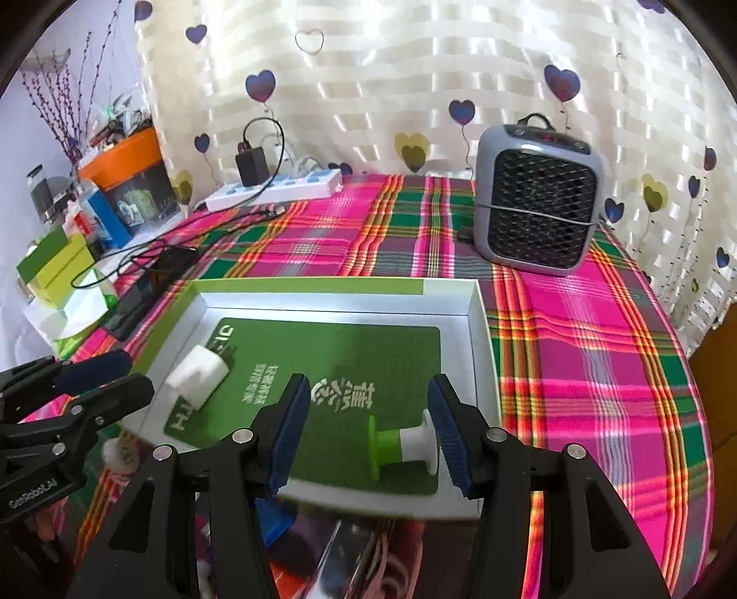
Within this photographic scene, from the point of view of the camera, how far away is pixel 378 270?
260 millimetres

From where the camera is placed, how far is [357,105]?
376mm

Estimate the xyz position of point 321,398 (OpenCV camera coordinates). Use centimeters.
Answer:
(-2.8, 5.6, 16.8)

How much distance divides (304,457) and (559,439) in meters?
0.151

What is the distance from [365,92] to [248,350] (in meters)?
0.419

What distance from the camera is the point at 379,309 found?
21.1cm

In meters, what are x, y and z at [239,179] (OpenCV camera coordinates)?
(-0.277, -0.282, 0.527)

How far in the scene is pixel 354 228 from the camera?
0.324 meters

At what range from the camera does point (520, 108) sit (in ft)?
1.022

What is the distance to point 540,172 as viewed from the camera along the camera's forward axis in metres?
0.171

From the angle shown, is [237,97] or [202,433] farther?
[237,97]

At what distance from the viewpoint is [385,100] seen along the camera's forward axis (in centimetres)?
36.3

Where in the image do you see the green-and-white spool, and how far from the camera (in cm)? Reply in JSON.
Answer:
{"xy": [401, 446], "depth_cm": 12.7}

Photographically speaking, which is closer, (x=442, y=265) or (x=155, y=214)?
(x=442, y=265)

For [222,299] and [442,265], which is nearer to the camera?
[222,299]

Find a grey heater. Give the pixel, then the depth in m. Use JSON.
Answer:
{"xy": [537, 198], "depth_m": 0.186}

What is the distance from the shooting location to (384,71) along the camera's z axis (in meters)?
0.325

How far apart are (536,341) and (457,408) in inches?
5.12

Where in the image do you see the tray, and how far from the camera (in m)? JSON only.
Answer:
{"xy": [476, 318], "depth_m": 0.174}

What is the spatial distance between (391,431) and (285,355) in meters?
0.099
